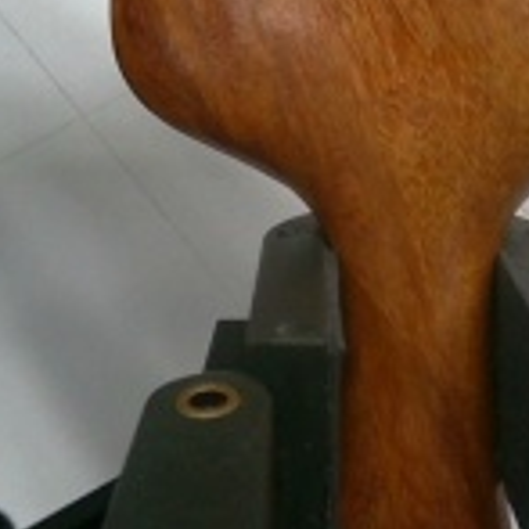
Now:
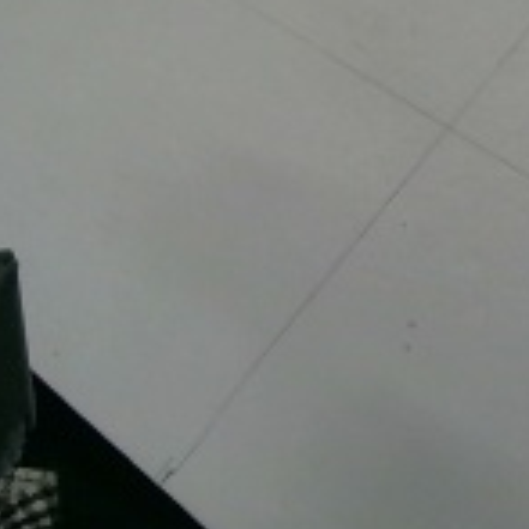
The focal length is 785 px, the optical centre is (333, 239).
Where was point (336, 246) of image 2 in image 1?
out of view
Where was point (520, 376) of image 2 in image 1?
out of view
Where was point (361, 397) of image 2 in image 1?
out of view
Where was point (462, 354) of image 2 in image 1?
out of view
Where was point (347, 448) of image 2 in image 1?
out of view
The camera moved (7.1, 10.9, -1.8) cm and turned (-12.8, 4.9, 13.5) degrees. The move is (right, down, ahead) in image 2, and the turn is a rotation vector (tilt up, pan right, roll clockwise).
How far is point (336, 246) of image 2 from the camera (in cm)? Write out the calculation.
Match in image 1: out of view, so can't triangulate
Depth ≈ 19.1 cm
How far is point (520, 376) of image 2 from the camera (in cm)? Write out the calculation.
Match in image 1: out of view, so can't triangulate
Depth ≈ 17.5 cm
